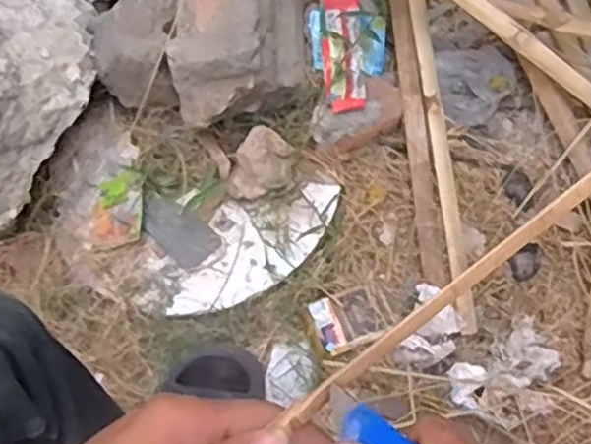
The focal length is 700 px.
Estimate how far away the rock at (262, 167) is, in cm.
91.4
